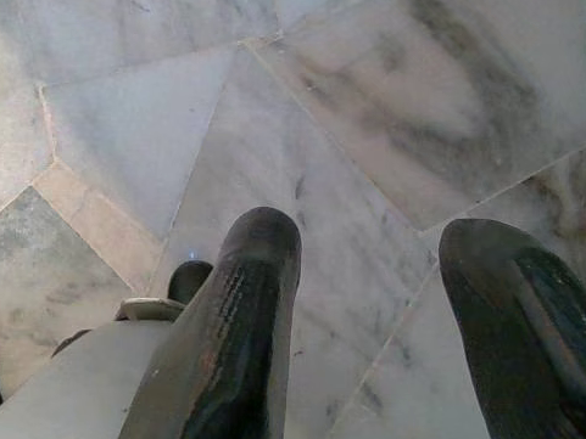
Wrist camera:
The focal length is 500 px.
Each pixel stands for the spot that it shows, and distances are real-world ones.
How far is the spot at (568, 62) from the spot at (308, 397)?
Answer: 23.0 inches
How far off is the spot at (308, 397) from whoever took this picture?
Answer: 25.8 inches
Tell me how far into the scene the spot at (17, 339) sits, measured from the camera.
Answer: 24.6 inches
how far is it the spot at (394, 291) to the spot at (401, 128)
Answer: 8.6 inches
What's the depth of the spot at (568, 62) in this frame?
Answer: 26.5 inches
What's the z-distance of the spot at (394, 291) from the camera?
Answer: 26.1 inches
